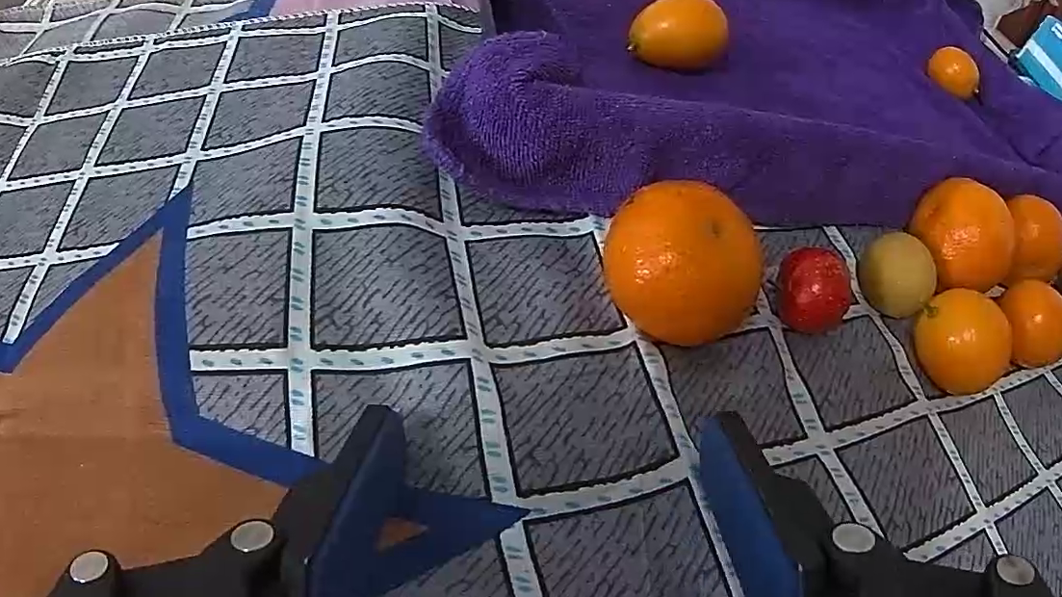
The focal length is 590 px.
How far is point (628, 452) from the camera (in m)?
0.123
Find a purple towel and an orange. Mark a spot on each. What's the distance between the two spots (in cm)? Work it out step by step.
Purple towel: pixel (833, 142), depth ~ 16.4 cm
Orange: pixel (684, 250), depth ~ 13.1 cm
Gap across the image ~ 6.6 cm
Depth gap = 16.4 - 13.1 = 3.3 cm
Straight-line distance = sqrt(gap across the image**2 + depth gap**2) = sqrt(6.6**2 + 3.3**2) = 7.4 cm
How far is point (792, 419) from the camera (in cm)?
13.7
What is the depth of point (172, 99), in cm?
17.5
